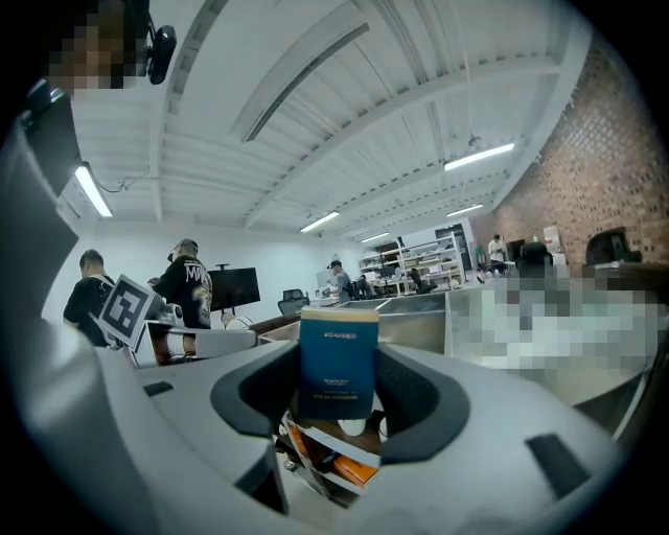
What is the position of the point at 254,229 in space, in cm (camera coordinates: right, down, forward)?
(-194.8, -85.8, 352.5)

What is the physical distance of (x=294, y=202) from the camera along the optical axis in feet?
10.010

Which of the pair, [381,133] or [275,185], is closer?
[381,133]

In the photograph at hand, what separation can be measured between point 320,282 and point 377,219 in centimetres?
243.5

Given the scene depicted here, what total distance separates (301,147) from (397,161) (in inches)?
60.35

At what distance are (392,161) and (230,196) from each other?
283.0 centimetres

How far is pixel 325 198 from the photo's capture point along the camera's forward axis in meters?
3.138

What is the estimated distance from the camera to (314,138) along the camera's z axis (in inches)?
63.14

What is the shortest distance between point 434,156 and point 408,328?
295.3 centimetres

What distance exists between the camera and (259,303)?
324.6 cm

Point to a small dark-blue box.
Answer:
(339, 362)

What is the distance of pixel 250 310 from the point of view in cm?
305.7

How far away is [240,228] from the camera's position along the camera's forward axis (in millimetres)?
3290

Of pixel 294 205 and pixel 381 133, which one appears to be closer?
pixel 381 133

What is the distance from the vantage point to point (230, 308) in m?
2.685

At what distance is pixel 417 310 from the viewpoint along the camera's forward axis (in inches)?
20.40

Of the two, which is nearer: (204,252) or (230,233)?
(204,252)

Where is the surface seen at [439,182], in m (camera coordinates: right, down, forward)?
(2.245, -1.768, 2.778)
